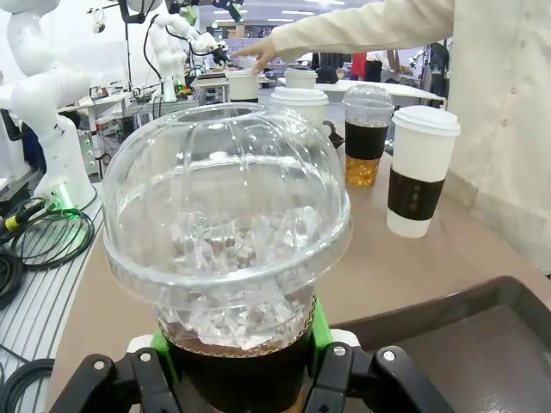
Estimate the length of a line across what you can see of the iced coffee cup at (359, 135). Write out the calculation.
True size ≈ 7.0 cm
Edge pixels: (345, 135), (386, 135)
Size in the image = 386 - 345 = 41 px
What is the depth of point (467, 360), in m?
0.221
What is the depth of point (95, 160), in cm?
229.8
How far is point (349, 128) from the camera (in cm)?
50.1
